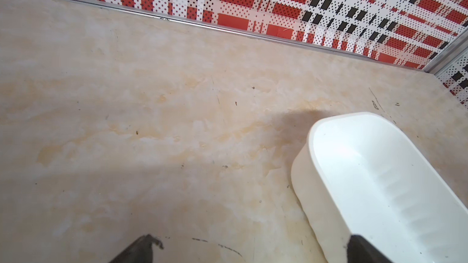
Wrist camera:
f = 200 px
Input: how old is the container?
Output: Can't tell its age from the photo.
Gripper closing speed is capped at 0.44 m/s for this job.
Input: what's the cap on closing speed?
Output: It's capped at 0.44 m/s.
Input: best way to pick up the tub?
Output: Pinch one side wall at the rim, gently.
Input: Given the gripper's current pointing direction, how far ahead of the fingertips is the bin at (307, 196)?
Output: 0.105 metres.
Input: How far across, left or right, is the bin at (307, 196) from the jaws?
Output: Right by 0.067 metres.
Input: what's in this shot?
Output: An empty white plastic tub with rounded corners sits on a beige marbled surface, with a red, black and white checked mesh panel along the back and dark gripper tips at the bottom edge.
